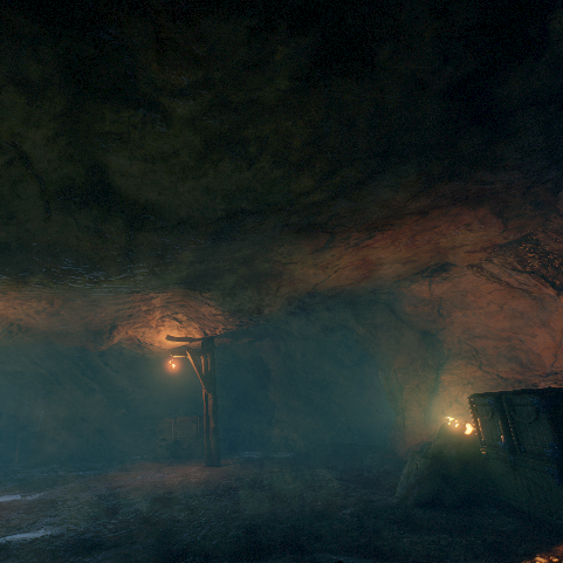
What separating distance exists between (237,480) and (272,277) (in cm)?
611

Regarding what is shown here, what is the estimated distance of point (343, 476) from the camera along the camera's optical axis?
9.97m

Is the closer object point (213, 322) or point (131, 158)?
point (131, 158)

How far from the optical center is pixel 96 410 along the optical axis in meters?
18.8

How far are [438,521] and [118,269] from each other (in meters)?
6.65

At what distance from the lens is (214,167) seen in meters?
4.81

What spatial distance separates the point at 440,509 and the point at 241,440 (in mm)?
13881

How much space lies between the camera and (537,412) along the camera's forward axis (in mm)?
5733

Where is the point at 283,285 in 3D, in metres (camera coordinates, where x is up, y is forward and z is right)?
(-0.08, 9.72, 0.03)

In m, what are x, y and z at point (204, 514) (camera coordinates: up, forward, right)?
(-4.62, 7.33, -1.55)

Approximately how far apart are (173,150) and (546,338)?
392 inches

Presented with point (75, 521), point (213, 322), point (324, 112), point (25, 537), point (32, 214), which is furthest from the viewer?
point (213, 322)

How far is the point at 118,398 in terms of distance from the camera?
66.6 feet

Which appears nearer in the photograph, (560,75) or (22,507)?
(560,75)

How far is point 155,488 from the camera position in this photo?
10131 mm

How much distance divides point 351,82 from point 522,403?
5311mm

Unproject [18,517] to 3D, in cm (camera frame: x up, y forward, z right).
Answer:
(-531, 789, -592)

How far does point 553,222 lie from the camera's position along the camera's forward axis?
25.1ft

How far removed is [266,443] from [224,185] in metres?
16.3

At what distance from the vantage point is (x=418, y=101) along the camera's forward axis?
4.23m

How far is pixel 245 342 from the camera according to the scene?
17.1 m

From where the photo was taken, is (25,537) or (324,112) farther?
(25,537)

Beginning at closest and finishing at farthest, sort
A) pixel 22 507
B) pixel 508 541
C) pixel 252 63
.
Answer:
pixel 252 63 < pixel 508 541 < pixel 22 507
